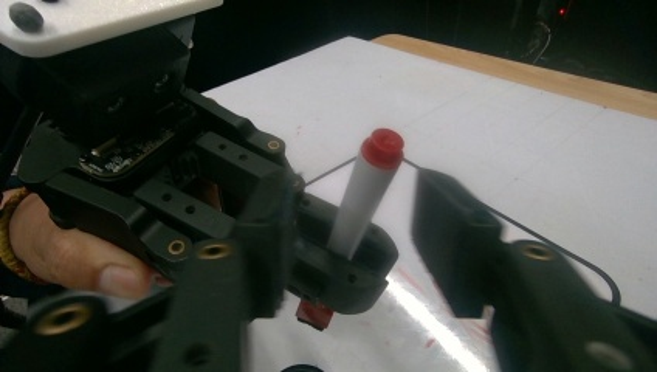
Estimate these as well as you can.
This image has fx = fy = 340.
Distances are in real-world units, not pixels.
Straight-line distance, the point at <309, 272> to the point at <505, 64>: 48.0 centimeters.
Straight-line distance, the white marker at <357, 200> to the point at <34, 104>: 10.9 centimeters.
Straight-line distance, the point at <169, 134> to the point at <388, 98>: 30.7 centimeters.
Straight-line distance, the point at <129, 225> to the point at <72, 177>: 2.9 centimeters.
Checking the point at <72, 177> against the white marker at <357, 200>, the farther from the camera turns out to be the point at <72, 177>.
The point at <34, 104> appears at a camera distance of 10.8 centimeters.
